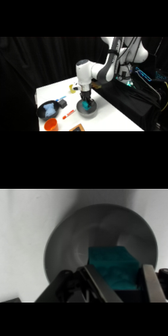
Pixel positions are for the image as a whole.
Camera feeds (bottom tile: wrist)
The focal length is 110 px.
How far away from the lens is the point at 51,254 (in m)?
0.181

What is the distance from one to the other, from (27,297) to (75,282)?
0.198m

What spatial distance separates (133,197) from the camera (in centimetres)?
19.8

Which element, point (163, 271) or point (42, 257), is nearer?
point (163, 271)

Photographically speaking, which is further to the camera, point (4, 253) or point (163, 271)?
point (4, 253)

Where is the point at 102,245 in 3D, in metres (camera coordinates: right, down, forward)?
(0.037, -0.014, 0.220)

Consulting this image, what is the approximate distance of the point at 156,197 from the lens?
0.656 ft

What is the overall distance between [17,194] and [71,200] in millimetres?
93

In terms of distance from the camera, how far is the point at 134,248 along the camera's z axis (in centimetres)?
20.2

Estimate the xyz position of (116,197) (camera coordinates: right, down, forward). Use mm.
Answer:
(59, -101, 196)

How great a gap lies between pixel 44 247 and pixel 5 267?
0.299ft

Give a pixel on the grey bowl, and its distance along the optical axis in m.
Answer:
[70, 246], 0.213 m

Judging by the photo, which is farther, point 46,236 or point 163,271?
point 46,236

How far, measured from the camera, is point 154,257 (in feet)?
0.577

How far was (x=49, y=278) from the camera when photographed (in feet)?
0.575

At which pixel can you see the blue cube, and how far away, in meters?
(113, 267), 0.120 meters

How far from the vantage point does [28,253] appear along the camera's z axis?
0.219 metres

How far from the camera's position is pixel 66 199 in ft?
0.632

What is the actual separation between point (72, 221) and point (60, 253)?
2.54 inches
